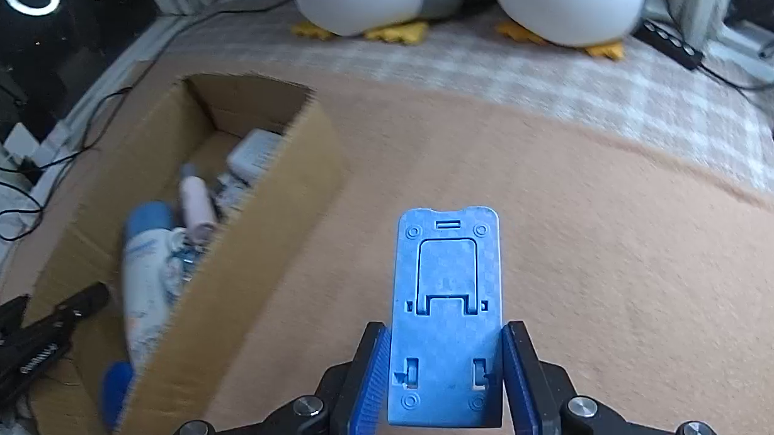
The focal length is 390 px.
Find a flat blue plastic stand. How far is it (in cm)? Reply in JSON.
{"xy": [446, 299], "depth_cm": 12.6}
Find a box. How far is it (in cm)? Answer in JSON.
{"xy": [235, 237], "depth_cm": 15.9}
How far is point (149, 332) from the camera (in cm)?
16.9
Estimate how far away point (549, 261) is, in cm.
19.2
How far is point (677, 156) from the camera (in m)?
0.212
